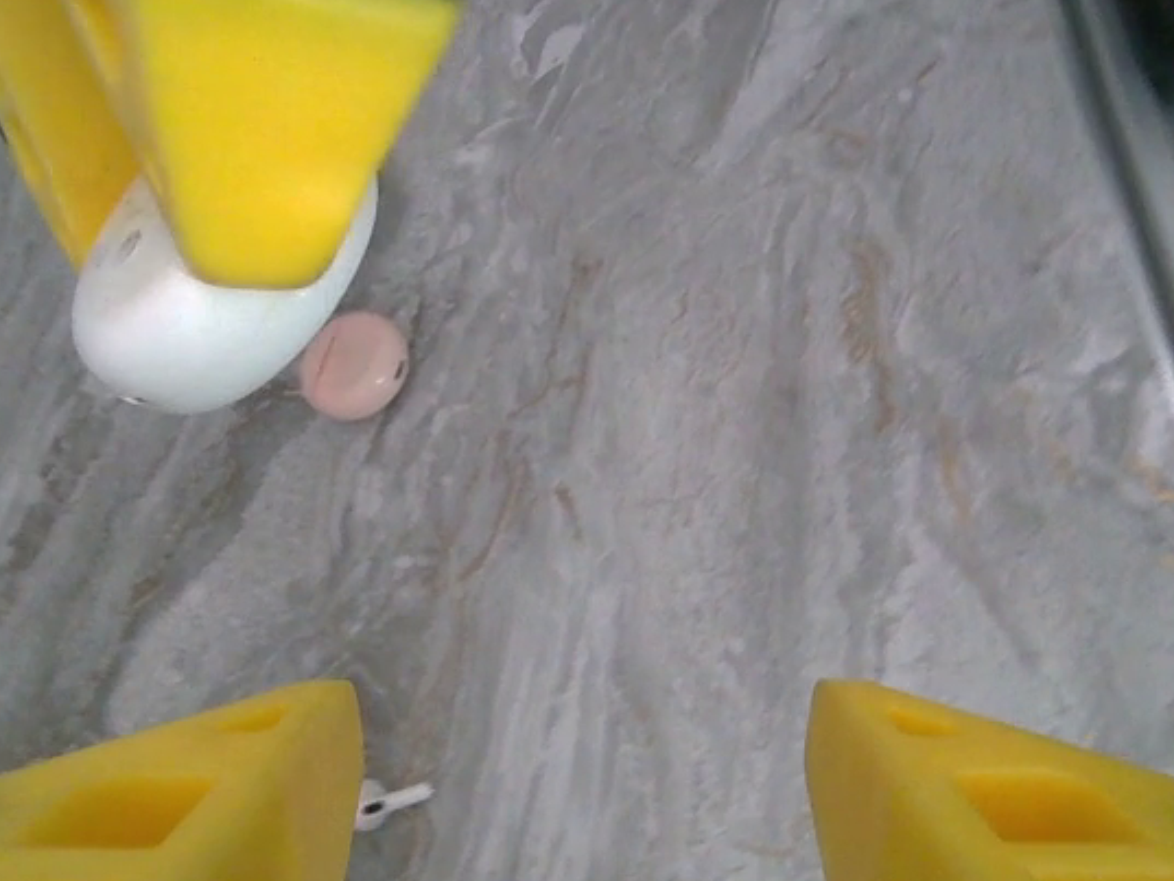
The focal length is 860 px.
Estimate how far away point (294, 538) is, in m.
0.364
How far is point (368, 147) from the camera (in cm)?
9.7
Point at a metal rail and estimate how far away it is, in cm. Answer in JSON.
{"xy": [1151, 210], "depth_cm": 28.0}
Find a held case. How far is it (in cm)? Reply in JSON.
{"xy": [189, 331], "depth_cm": 10.3}
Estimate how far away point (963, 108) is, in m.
0.321
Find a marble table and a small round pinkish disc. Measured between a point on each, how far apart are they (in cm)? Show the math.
Marble table: at (779, 385), depth ~ 30.6 cm
Small round pinkish disc: at (355, 363), depth ~ 36.3 cm
Gap in the image plane ~ 16.6 cm
Depth gap = 36.3 - 30.6 = 5.7 cm
Distance = sqrt(gap in the image plane**2 + depth gap**2) = sqrt(16.6**2 + 5.7**2) = 17.6 cm
